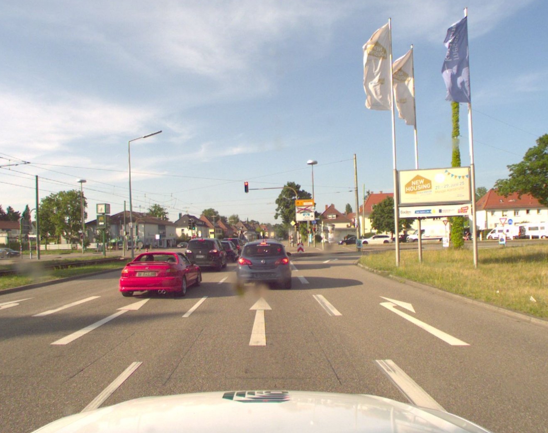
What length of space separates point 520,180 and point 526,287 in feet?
159

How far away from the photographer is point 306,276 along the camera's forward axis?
1610 cm

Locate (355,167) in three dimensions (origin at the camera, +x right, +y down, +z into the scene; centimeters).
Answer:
(809, -485, 4194)

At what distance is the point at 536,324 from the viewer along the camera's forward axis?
7207 mm

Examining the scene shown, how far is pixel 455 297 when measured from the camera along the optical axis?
10196mm

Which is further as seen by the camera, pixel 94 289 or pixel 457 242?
pixel 457 242

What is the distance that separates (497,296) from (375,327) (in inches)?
178

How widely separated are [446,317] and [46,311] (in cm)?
822

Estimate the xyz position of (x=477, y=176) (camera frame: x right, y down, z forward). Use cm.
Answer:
(873, -164, 1813)

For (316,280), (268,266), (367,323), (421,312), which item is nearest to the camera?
(367,323)

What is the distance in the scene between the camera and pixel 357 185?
41913 mm

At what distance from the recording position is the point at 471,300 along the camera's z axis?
947 centimetres

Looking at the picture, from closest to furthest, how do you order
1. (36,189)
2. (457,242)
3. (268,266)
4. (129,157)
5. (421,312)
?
(421,312), (268,266), (129,157), (457,242), (36,189)

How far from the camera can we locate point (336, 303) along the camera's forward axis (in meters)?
9.36

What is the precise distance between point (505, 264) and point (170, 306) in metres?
16.6

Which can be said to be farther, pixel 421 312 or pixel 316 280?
pixel 316 280

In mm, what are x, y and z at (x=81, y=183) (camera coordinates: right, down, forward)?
(-31275, -5197, 63664)

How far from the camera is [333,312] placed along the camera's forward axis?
833cm

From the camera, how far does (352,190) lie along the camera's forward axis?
138ft

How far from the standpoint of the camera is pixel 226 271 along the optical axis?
1916cm

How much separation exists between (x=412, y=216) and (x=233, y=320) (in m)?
12.9

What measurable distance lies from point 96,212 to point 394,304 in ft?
122
